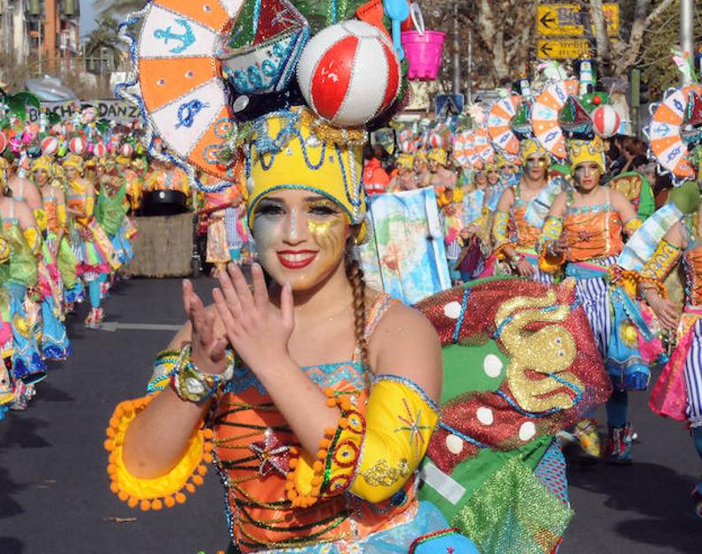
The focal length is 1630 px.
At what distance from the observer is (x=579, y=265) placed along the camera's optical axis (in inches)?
454

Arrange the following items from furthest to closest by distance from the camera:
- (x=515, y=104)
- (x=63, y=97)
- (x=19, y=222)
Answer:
(x=63, y=97), (x=515, y=104), (x=19, y=222)

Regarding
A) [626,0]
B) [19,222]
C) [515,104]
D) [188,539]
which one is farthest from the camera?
[626,0]

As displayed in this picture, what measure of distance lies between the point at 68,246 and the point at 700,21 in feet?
54.2

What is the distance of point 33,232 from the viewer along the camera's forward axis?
1284cm

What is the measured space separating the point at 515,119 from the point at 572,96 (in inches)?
76.6

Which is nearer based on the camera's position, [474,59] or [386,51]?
[386,51]

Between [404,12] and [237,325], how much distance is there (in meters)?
0.95

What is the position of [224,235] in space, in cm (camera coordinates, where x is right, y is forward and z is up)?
(-188, 2409, 62)

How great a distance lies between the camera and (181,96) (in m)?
3.81

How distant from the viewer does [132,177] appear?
30593mm

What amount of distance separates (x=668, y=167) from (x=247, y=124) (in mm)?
7229

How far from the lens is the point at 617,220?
37.9ft

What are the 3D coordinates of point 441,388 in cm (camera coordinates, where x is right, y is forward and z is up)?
(19, 339, -23)

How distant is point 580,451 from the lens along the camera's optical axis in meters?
10.8

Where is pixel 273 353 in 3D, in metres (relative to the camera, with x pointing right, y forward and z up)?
(-0.15, 3.13, -0.15)

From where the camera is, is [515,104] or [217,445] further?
[515,104]

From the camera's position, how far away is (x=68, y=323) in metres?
20.3

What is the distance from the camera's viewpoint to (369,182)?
3955mm

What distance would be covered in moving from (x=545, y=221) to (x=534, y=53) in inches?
1069

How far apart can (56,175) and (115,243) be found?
4517mm

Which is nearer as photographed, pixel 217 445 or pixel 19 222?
pixel 217 445

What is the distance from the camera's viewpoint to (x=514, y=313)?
12.3 feet
